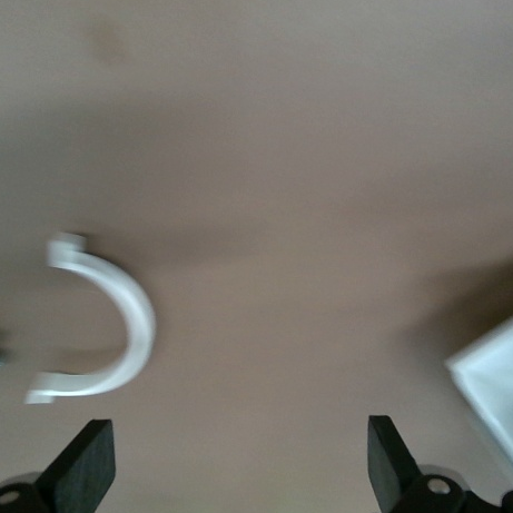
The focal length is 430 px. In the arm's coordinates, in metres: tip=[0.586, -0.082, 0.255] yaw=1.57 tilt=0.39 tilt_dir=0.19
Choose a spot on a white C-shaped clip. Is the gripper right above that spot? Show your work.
White C-shaped clip: at (65, 254)
Where the gripper would land: (236, 205)
Gap right in the image ≈ -0.156 m
Gap up in the image ≈ -0.034 m
Image right, in the arm's axes = (cos(yaw), sin(yaw)) = (cos(1.57), sin(1.57)) = (0.001, 1.000)
Image up, in the arm's axes = (-sin(yaw), cos(yaw)) = (-1.000, 0.001)
Move = gap right · image right + gap up · image up = -0.156 · (0.001, 1.000) + (-0.034) · (-1.000, 0.001) = (0.034, -0.156) m
Goal = tip + move = (0.586, -0.082) + (0.034, -0.156) = (0.620, -0.238) m
Distance to move = √(0.034² + (-0.156)²) = 0.160 m
Lined up (within 0.02 m)? 0.160 ≥ 0.02, so no
